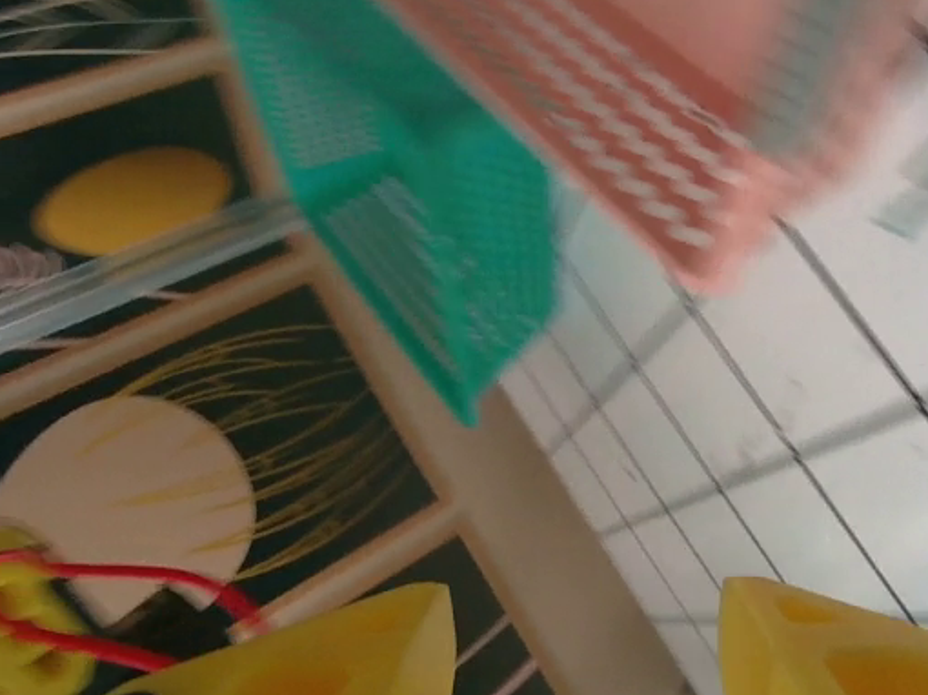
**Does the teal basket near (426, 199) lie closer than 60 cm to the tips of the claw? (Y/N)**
Y

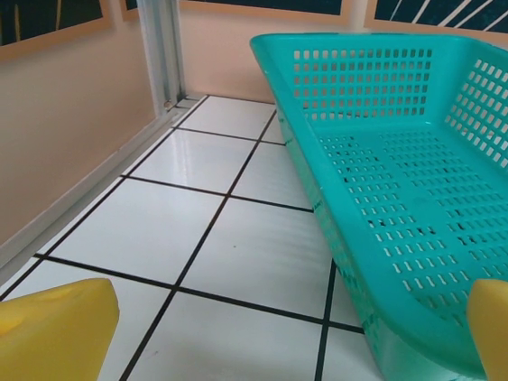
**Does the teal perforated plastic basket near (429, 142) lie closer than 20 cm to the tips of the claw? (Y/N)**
N

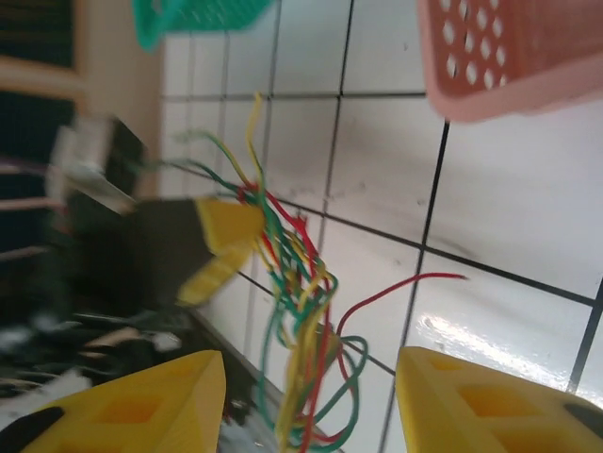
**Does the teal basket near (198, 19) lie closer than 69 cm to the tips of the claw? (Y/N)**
Y

